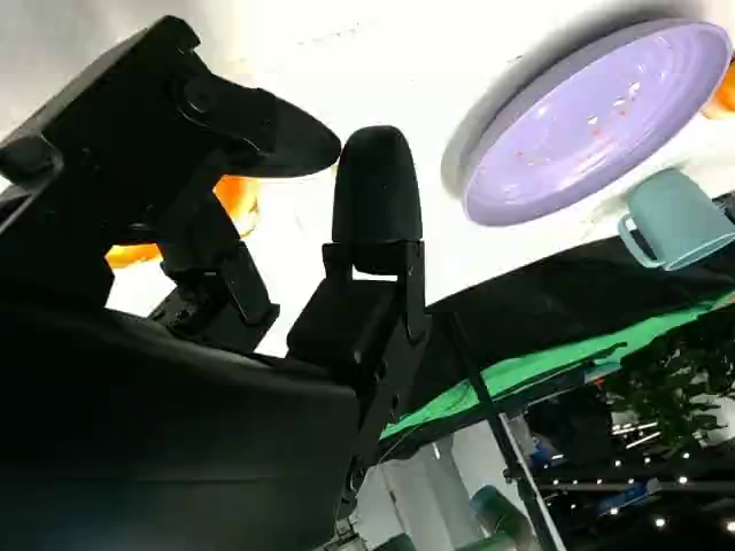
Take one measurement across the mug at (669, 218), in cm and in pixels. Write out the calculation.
True size ≈ 10.6 cm
Endpoints: (646, 179), (695, 261)
Size in the image = √((695 - 646)² + (261 - 179)²) = 96 px
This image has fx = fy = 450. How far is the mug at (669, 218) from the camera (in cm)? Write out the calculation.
Distance = focal length × true size / size in the image = 450 × 10.6 / 96 = 49.7 cm
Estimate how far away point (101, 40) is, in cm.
18.2
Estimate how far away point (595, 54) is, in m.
0.254
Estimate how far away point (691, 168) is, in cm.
51.0
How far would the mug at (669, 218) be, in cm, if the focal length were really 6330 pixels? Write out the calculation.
Distance = focal length × true size / size in the image = 6330 × 10.6 / 96 = 698.9 cm
